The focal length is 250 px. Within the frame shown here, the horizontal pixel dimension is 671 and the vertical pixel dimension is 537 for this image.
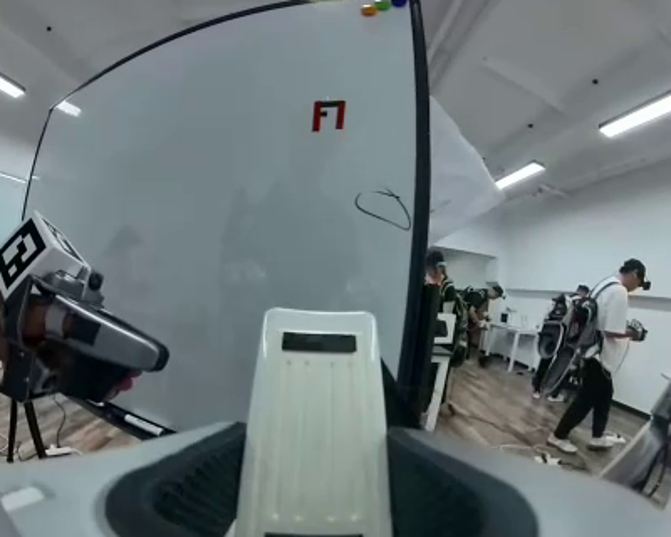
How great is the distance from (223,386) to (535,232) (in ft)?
17.623

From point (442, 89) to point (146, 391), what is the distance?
3532 mm

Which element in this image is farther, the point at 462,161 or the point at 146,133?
the point at 146,133

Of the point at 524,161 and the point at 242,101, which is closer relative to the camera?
the point at 242,101

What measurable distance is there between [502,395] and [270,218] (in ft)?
13.353

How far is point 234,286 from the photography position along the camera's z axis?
372 mm

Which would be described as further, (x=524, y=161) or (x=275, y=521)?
(x=524, y=161)

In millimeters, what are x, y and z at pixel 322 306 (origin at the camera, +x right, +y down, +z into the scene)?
(-17, 52, 349)

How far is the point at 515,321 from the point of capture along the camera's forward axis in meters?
4.271

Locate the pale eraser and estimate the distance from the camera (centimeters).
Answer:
[317,447], 7.2 centimeters

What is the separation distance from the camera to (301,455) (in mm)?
70

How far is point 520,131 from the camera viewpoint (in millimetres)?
2800

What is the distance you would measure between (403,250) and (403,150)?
0.148 m

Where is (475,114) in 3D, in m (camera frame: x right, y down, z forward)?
(1.747, -1.946, 2.783)

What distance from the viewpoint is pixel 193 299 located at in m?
0.382

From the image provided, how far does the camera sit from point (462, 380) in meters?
3.620

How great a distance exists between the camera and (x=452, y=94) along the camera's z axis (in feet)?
8.479

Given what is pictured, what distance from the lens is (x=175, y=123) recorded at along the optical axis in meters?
0.424
